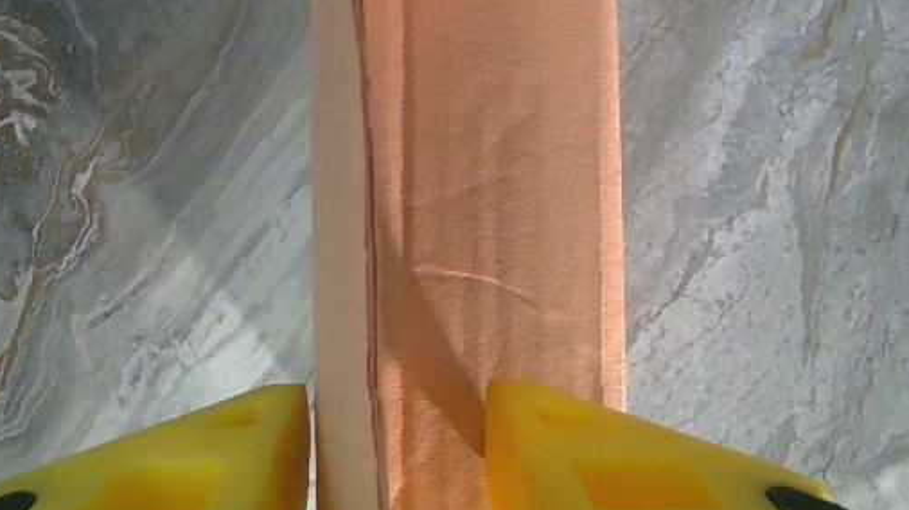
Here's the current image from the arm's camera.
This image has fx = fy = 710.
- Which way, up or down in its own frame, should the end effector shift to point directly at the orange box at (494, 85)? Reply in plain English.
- In the gripper's frame, the vertical direction toward the orange box at (494, 85) is up.
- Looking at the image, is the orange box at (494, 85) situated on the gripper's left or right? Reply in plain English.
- To reach the orange box at (494, 85), the hand has to go right.
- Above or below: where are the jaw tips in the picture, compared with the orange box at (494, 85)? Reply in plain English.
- In the picture, the jaw tips are below the orange box at (494, 85).
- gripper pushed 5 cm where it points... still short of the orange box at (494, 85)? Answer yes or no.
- no
